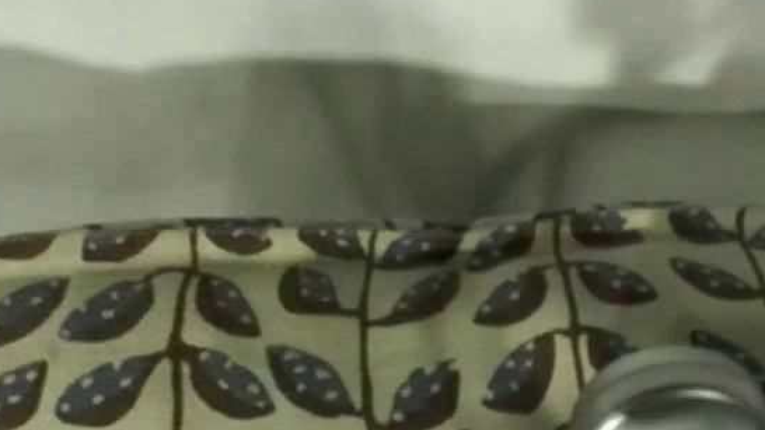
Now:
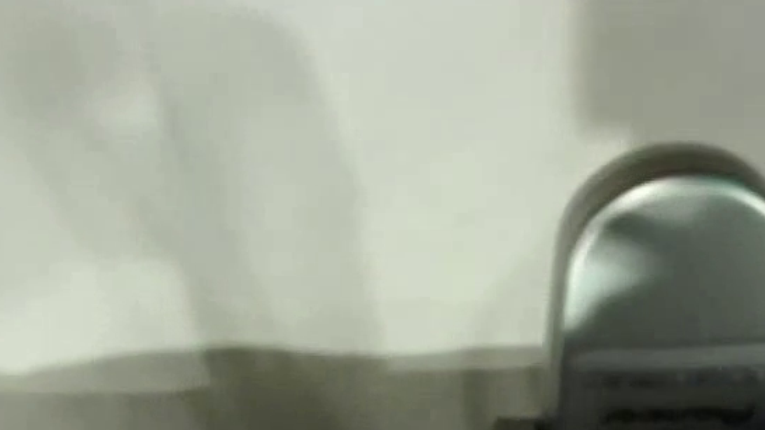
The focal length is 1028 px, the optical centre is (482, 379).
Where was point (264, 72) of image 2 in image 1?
out of view
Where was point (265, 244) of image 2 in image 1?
out of view
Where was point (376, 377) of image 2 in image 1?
[533, 108]
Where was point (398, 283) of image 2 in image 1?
out of view
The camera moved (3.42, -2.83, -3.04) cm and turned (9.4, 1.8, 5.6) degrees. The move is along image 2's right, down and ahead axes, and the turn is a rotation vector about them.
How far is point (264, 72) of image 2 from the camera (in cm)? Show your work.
In image 1: out of view, so can't triangulate
Depth ~ 29.2 cm
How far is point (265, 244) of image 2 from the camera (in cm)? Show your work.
In image 1: out of view, so can't triangulate
Depth ~ 31.4 cm
